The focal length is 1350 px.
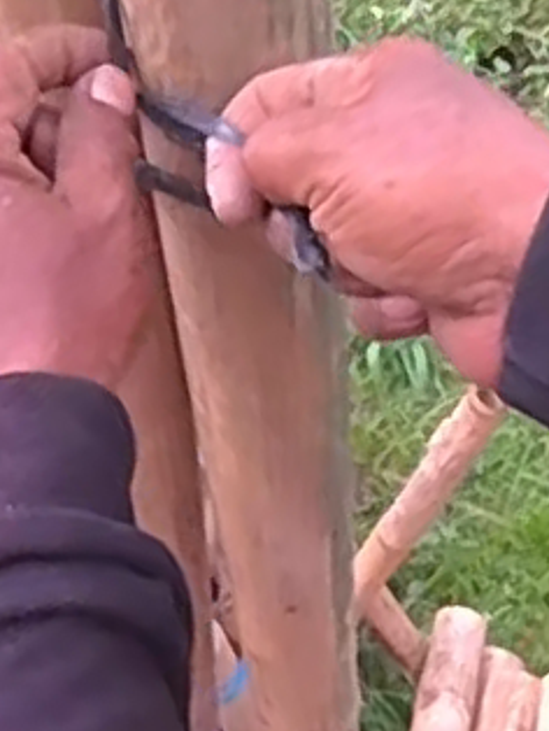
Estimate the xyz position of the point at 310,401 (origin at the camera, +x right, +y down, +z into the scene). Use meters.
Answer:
(0.016, 0.016, 0.587)

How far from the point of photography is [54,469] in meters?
0.36

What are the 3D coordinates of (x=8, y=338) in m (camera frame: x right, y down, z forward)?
(-0.073, -0.007, 0.375)

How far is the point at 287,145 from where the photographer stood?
349 mm

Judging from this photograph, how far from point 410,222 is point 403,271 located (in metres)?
0.01

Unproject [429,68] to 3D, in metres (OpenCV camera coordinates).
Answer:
(0.040, -0.077, 0.346)

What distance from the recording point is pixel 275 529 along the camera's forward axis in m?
0.66

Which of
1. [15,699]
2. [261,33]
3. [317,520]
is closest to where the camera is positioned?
[15,699]

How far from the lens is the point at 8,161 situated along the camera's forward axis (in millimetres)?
392

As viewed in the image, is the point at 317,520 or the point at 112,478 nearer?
the point at 112,478

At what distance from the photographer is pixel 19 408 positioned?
35.9 cm

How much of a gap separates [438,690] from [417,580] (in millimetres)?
436

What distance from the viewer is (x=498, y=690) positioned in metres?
1.67

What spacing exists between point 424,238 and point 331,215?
27 mm

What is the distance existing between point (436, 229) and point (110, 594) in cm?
12.3

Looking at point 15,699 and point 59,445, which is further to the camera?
point 59,445

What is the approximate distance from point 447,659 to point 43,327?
139.5cm

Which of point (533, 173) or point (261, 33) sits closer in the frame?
point (533, 173)

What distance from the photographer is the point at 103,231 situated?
1.280 ft

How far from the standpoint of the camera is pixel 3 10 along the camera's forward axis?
45.1 centimetres

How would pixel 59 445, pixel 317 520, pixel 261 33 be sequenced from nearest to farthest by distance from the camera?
pixel 59 445
pixel 261 33
pixel 317 520

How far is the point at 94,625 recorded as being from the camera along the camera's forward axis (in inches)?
13.27

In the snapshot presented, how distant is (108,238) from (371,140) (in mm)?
96
